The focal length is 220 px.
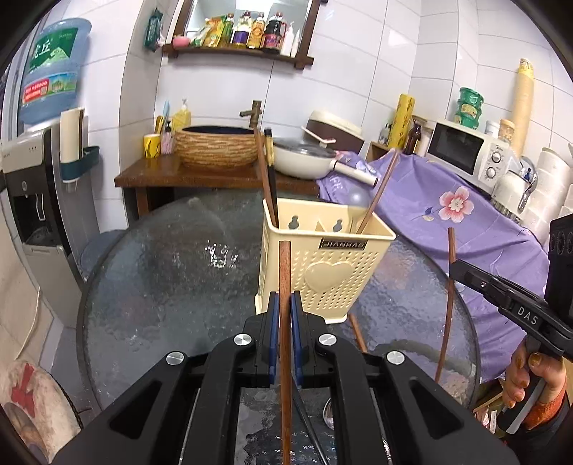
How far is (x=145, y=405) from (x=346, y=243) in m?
0.205

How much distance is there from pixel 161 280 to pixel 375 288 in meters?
0.376

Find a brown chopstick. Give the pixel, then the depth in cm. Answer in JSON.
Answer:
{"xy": [285, 279], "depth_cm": 12.2}

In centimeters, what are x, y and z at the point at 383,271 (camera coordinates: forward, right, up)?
(43.7, 20.8, -6.5)

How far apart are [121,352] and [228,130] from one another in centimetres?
101.0

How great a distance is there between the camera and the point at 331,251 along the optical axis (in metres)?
0.217

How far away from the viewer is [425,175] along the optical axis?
0.833 metres

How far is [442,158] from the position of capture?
2.689ft

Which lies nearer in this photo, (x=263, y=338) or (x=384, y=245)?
(x=263, y=338)

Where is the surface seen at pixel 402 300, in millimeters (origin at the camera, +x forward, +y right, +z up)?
(366, 221, -114)

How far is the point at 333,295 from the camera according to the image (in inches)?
10.48

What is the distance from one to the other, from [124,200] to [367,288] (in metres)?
0.916

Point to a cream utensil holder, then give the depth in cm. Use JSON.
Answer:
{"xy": [322, 272], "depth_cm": 23.1}

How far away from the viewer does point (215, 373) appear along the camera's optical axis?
0.061m

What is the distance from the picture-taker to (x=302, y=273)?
0.228 m

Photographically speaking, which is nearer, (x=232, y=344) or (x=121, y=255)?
(x=232, y=344)

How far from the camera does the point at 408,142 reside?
948mm

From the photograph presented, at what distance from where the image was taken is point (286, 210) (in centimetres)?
25.7

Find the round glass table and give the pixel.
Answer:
[150, 286]

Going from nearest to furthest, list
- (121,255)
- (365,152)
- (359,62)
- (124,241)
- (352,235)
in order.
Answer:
(352,235), (121,255), (124,241), (359,62), (365,152)
